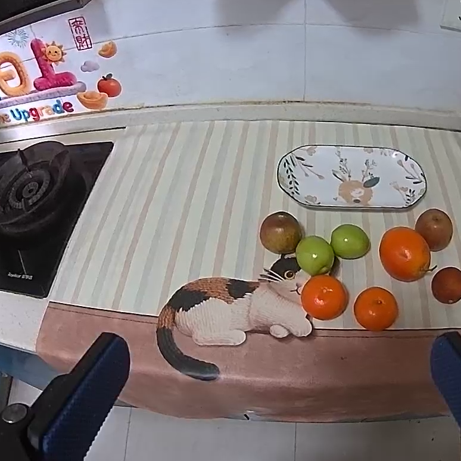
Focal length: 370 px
**If the arm's fingers were set just wide enough for the dark round fruit located at <449, 284>, would they be too narrow for the empty oval deer plate located at <351, 177>?**
yes

**I want a half-size crop that includes the dark round fruit located at <449, 284>. Which half do I discard, left or right?**
left

**With the least rotation, the arm should get the empty oval deer plate located at <351, 177> off the edge of the image. Should the camera yaw right or left?**
left

**If the left arm grips the empty oval deer plate located at <351, 177> across its width and the right arm grips the dark round fruit located at <449, 284> the same way, which arm's gripper is open wider, left arm or right arm?**
left arm

